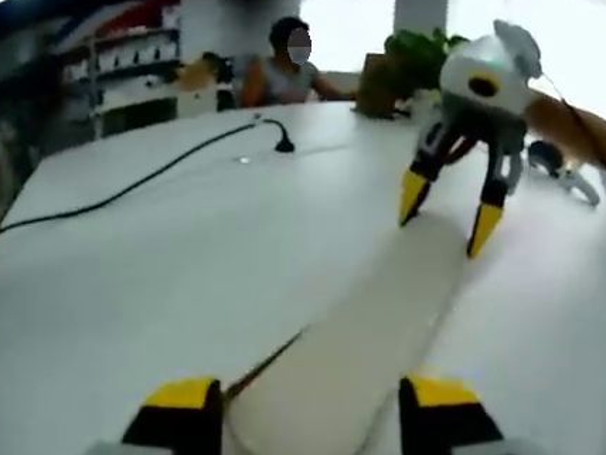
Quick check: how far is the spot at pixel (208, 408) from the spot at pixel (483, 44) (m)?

~0.279 m

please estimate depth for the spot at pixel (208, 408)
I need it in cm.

~7.9 cm

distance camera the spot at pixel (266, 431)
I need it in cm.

~11.5 cm

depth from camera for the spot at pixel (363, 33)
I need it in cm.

~285.6 cm

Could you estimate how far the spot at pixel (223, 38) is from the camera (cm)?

~409.2 cm

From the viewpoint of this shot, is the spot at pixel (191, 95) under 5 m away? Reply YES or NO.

YES

